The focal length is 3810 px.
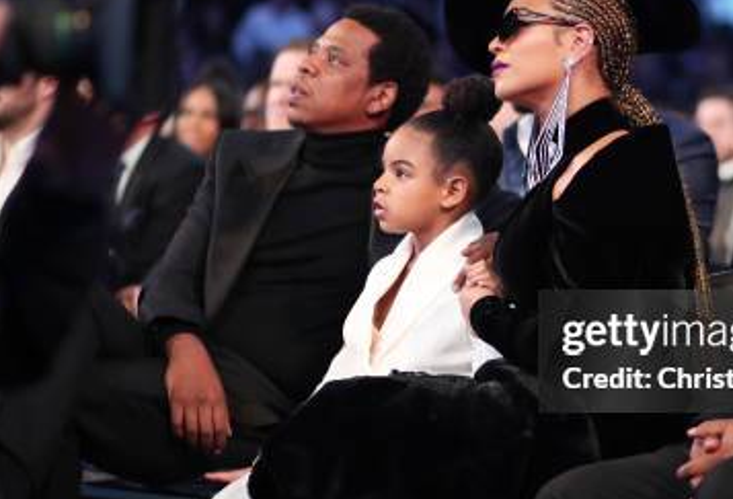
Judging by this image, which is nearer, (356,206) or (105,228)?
(105,228)

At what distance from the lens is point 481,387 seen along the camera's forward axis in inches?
341

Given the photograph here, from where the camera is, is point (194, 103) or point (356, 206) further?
point (194, 103)

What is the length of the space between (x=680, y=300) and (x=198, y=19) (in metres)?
19.6

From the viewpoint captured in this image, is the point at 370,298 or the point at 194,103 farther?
the point at 194,103

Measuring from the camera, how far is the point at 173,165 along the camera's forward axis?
13.6m

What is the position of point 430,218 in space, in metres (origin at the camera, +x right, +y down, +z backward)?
(0.16, -0.08, -9.47)

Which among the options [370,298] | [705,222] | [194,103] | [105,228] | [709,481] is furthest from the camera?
[194,103]

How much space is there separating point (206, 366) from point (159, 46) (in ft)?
17.5

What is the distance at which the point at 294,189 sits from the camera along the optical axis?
10527 millimetres

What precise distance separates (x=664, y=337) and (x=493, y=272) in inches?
17.2

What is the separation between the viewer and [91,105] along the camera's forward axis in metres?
4.68

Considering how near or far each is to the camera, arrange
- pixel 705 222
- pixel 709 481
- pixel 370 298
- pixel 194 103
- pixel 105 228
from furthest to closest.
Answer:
pixel 194 103 → pixel 705 222 → pixel 370 298 → pixel 709 481 → pixel 105 228

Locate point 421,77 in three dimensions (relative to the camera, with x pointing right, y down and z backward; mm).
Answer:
(156, -486, -10737)

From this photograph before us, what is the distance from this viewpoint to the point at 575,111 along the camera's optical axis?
888cm

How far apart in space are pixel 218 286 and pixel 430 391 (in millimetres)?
1727

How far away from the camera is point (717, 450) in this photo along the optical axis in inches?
330

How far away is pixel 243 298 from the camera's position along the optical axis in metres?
10.4

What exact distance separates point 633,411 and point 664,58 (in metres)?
19.6

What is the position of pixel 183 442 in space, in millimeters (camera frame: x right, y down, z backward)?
(-466, 493, -9741)

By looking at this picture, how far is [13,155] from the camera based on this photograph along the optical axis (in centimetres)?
1065

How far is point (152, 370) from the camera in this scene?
999 centimetres

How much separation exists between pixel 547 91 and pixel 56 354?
4051mm
